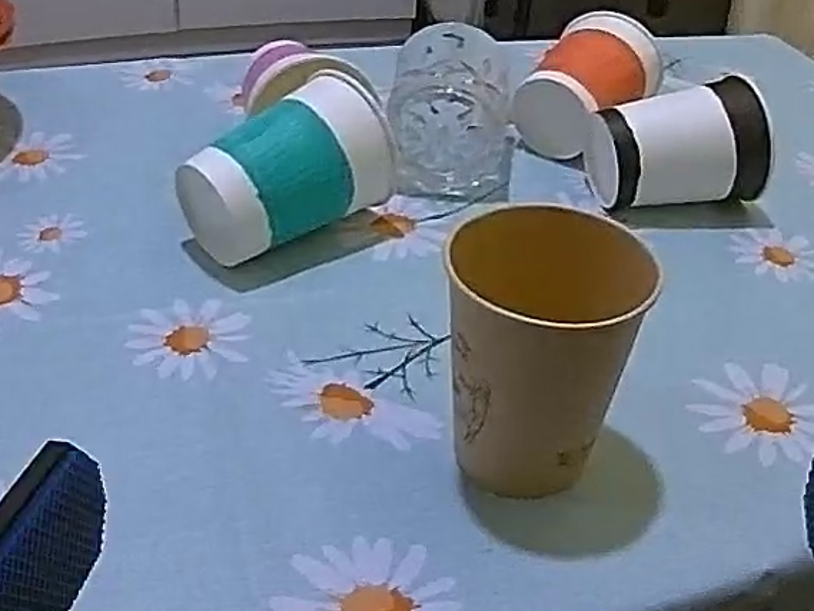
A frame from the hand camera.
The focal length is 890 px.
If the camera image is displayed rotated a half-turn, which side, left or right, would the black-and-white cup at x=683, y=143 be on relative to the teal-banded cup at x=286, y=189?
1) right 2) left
2) left

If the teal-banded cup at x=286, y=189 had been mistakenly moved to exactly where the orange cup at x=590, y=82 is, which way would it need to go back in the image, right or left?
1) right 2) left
2) left

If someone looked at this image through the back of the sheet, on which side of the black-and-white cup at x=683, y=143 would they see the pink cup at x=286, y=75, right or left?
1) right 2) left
1) right

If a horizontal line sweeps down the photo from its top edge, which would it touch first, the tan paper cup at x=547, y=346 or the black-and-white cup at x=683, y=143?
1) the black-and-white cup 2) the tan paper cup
1) the black-and-white cup

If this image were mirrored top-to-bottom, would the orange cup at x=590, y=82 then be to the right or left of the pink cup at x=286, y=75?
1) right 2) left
1) right

